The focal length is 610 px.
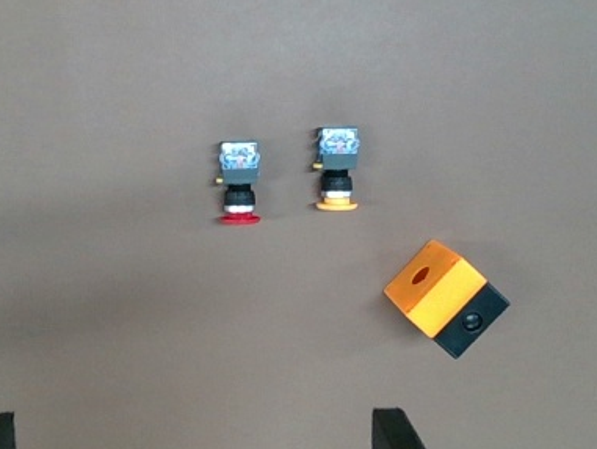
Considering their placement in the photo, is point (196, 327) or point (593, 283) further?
point (593, 283)

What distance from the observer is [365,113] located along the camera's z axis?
0.58m

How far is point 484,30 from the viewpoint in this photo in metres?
0.58

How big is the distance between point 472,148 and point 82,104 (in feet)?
1.23

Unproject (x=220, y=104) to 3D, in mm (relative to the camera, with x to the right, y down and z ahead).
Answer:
(-74, -113, 561)

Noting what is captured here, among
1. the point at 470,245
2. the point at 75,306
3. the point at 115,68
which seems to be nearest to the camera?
the point at 115,68

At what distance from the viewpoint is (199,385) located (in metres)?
0.62

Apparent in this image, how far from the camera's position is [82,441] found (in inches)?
24.06

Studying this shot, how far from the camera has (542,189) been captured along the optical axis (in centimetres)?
62.5

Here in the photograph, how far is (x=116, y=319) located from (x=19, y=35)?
28.4 cm

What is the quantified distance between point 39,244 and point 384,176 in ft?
1.11

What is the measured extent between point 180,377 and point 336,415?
167mm

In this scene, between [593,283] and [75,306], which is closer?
[75,306]

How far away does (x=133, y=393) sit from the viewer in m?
0.61

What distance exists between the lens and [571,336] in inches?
26.22

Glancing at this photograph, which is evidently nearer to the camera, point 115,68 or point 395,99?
point 115,68

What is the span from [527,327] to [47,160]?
0.51 meters

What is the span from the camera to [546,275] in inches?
25.45

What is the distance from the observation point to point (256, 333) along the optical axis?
614 mm

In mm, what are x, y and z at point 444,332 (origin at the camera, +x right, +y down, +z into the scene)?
(128, 95, 559)

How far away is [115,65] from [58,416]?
14.03 inches

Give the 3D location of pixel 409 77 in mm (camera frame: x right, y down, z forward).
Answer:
(104, -139, 582)

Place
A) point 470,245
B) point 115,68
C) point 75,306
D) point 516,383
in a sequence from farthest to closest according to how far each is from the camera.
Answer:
point 516,383, point 470,245, point 75,306, point 115,68
